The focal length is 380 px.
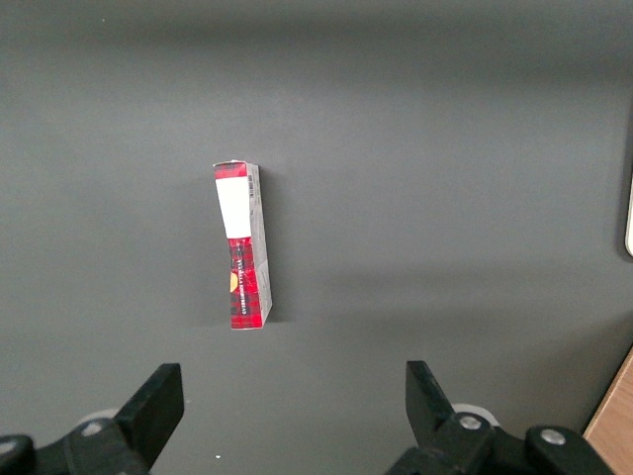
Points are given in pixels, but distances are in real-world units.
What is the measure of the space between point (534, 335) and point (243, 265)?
0.43 meters

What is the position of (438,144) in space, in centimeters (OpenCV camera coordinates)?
(15.9, -13.0, 51.0)

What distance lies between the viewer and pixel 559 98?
49.9 centimetres

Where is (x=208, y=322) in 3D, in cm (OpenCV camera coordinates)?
(-16.2, 11.5, 55.7)

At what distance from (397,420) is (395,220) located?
0.33 metres

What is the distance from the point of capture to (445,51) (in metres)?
0.49

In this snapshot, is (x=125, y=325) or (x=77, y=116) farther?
(x=125, y=325)

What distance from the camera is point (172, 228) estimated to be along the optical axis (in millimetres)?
532

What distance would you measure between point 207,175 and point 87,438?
466 mm

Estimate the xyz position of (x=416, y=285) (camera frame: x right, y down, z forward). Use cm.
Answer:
(13.9, 6.1, 54.8)

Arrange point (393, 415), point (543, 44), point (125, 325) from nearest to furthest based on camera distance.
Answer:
1. point (543, 44)
2. point (125, 325)
3. point (393, 415)

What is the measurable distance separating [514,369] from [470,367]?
0.221 feet

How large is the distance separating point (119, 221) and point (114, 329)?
161 millimetres

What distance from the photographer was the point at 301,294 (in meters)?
0.55

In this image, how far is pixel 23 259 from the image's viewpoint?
0.54 meters

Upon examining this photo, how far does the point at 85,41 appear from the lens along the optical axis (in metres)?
0.49

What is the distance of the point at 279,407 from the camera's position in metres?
0.59

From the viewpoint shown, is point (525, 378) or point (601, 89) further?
point (525, 378)

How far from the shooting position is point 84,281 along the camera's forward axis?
54.6cm

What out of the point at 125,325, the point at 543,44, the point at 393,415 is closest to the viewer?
the point at 543,44

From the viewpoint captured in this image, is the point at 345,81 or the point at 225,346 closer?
the point at 345,81

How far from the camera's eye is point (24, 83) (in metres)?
0.50

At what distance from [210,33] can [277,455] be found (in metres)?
0.62
